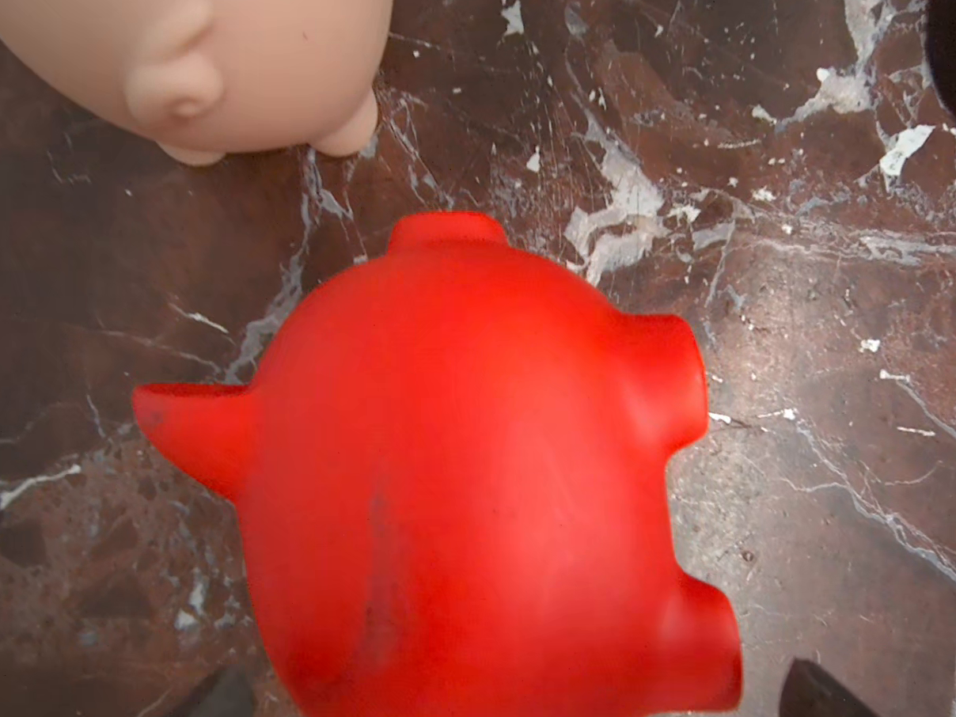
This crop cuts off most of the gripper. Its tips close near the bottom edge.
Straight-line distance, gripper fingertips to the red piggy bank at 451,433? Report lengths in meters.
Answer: Estimated at 0.046 m.
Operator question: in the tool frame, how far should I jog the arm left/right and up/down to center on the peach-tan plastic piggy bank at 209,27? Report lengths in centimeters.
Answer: The gripper should go 6.3 cm left and 10.1 cm up.
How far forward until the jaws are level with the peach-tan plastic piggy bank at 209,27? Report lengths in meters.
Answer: 0.067 m along the approach axis.
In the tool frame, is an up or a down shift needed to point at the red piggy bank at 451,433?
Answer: For pointing at the red piggy bank at 451,433, the required vertical shift in the gripper's own frame is up.
